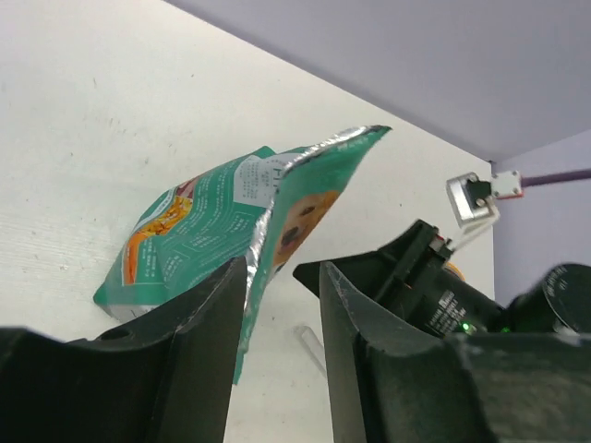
* **sensor-to-point (283, 333) distance:** 0.586m
* **point (280, 341) vs point (542, 157) closest:** Point (280, 341)
* **point (552, 41) z distance from camera:** 0.582m
* **camera-to-point (152, 224) distance:** 0.376m
